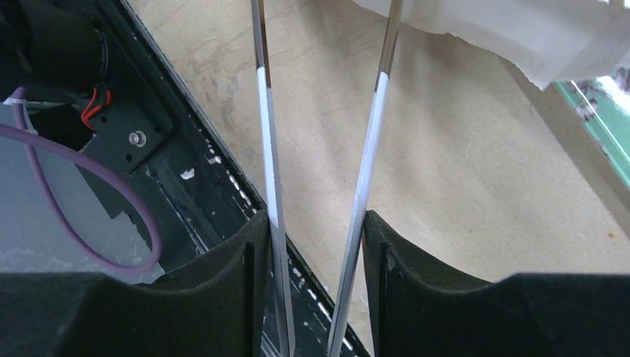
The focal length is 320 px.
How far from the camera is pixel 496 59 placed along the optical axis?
0.630ft

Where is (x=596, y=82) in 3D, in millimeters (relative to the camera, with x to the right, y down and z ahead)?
(153, -56, 176)

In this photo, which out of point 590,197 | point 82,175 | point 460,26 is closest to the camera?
point 460,26

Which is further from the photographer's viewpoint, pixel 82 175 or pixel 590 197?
pixel 82 175

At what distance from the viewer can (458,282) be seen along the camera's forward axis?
0.069 meters

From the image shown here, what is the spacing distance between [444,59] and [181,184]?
22.0cm

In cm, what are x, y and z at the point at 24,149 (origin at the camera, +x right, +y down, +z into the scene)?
(-28.2, -3.2, 30.2)

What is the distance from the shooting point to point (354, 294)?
24.3 cm

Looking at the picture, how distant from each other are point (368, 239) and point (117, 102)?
0.251 meters

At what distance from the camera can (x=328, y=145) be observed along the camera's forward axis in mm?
231

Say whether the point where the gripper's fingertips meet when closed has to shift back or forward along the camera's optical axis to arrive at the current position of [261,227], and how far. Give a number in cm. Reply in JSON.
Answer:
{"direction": "back", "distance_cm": 3.1}

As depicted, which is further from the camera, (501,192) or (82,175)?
(82,175)

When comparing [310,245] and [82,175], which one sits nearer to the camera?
[310,245]

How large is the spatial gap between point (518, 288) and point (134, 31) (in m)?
0.314

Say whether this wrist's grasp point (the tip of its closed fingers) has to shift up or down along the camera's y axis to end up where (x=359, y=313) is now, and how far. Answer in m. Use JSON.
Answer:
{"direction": "down", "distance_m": 0.084}

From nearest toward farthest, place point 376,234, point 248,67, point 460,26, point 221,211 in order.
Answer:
point 376,234 < point 460,26 < point 248,67 < point 221,211

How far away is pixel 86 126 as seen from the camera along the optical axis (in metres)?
0.285

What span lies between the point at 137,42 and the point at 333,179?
0.197m

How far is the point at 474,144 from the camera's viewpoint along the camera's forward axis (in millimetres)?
203

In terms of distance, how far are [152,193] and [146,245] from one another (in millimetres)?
50

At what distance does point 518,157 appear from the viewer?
197mm

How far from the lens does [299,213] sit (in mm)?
246

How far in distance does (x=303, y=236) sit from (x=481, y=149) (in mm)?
139

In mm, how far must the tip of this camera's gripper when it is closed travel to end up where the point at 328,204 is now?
88

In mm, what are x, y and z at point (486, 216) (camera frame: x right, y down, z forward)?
(108, 22, 207)

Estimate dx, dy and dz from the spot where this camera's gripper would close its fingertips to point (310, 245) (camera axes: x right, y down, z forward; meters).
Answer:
(-0.006, 0.032, 0.097)

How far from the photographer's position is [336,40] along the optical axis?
0.218 metres
